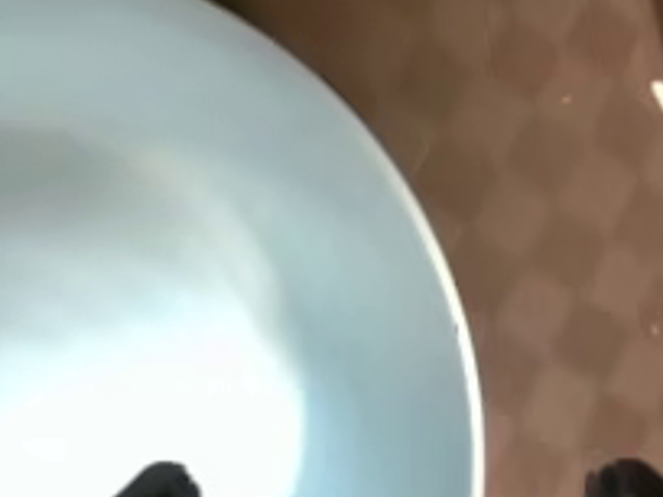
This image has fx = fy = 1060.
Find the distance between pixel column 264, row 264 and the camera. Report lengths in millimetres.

160 mm.

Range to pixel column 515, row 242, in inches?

7.3 in.

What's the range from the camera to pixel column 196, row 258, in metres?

0.163 m.

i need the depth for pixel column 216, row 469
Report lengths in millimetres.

167 mm.

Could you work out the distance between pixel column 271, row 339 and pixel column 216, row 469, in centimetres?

2.2 cm.

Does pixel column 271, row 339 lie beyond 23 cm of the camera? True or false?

False.

